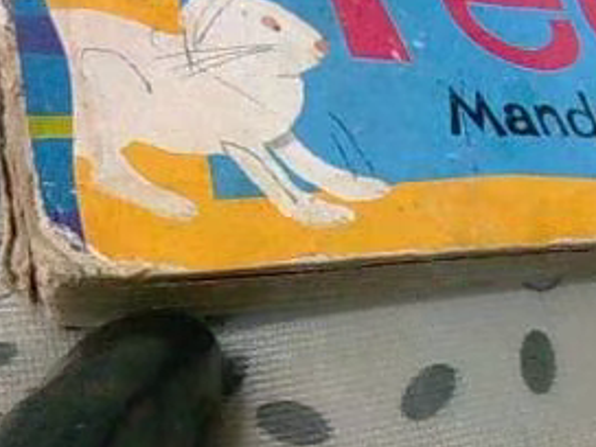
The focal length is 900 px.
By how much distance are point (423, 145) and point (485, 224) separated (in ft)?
0.043

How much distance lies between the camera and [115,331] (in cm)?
9.3

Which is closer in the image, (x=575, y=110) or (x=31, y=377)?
(x=31, y=377)

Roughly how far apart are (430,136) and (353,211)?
1.7cm

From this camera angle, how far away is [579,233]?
0.115 metres

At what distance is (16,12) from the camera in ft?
0.370

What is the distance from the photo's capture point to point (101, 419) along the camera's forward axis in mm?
73

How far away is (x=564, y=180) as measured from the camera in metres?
0.119

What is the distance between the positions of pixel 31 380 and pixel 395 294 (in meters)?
0.043

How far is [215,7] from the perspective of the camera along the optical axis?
11.9 centimetres

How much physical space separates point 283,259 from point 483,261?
2.7 cm

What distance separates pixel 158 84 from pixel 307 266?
2.8 centimetres

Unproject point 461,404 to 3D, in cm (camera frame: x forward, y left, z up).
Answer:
(10.7, -2.0, -2.2)

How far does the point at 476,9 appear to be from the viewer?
0.132 meters

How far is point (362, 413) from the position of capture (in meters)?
0.103

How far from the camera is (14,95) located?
107mm

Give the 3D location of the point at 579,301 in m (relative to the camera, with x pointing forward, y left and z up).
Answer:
(0.118, -0.039, -0.010)

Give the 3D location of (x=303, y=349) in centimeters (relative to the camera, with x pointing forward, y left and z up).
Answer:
(10.5, -0.1, -1.5)

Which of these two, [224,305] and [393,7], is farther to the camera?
[393,7]

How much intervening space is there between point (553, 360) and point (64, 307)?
6.0cm
